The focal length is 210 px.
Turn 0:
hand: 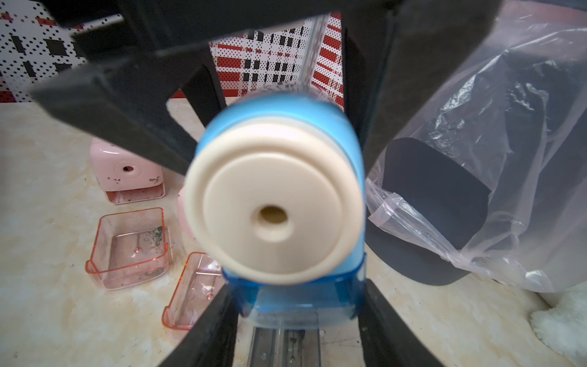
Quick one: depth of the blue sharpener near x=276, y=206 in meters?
Around 0.057 meters

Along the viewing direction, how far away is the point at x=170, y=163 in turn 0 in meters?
Around 0.073 meters

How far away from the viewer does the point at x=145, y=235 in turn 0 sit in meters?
Around 0.226 meters

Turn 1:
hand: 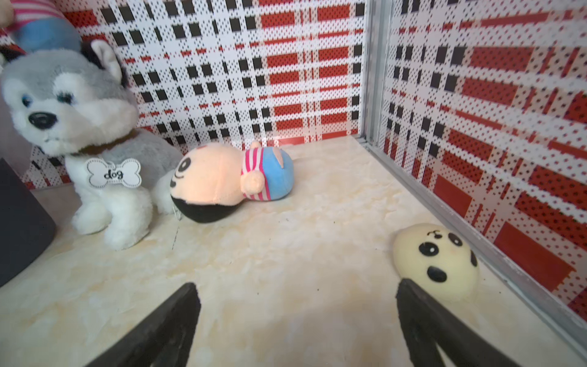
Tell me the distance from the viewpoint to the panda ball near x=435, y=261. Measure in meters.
Around 0.185 meters

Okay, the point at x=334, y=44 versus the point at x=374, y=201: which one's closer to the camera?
The point at x=374, y=201

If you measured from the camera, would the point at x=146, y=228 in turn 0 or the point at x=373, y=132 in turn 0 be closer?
The point at x=373, y=132 in turn 0

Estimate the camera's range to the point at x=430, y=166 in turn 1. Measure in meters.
Around 0.384 meters

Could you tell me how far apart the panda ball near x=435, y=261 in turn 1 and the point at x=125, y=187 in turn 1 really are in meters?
Around 0.370 meters

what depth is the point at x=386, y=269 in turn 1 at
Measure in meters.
Around 0.221 meters

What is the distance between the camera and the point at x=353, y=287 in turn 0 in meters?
Around 0.076 meters

